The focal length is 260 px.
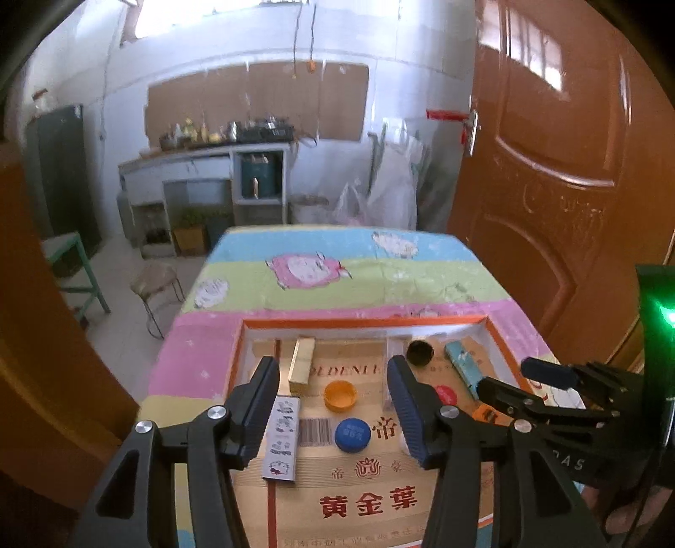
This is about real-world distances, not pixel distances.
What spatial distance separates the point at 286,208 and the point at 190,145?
75.6 centimetres

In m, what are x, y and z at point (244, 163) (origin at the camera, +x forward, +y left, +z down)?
(1.389, 0.562, -0.818)

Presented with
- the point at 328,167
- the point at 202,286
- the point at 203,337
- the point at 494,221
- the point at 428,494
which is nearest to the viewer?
the point at 428,494

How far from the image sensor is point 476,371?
246 millimetres

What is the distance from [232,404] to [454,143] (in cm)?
168.9

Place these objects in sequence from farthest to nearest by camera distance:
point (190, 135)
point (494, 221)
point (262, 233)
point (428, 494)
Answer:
point (190, 135)
point (494, 221)
point (262, 233)
point (428, 494)

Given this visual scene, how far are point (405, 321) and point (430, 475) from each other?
16.8 centimetres

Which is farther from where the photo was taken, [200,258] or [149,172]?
[200,258]

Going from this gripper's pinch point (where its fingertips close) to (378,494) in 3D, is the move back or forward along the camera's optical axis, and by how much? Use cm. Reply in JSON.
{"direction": "forward", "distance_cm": 2.7}

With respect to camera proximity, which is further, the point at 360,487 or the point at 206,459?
the point at 360,487

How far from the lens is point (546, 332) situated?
0.509 metres

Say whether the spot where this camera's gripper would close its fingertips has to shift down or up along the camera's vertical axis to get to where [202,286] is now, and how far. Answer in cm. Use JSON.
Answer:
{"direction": "up", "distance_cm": 4.9}

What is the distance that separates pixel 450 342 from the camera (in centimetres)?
28.2

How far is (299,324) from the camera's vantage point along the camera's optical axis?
0.891ft

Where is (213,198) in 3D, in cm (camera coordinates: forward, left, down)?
(162.6, 87.3, -69.3)

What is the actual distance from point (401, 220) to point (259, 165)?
919mm

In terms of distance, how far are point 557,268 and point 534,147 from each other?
345mm

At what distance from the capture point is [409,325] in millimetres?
286

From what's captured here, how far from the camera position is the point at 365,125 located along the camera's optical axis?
163.8 centimetres

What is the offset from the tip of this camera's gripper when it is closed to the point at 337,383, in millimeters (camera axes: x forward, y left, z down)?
(97, -2, 46)

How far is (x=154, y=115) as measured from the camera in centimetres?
131.5

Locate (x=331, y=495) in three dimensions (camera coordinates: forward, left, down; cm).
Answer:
(15.6, 0.3, 15.4)

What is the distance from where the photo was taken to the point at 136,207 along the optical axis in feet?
4.461

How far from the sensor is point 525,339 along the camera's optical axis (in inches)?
12.15

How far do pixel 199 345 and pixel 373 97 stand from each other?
6.617 ft

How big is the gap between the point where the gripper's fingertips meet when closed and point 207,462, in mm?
85
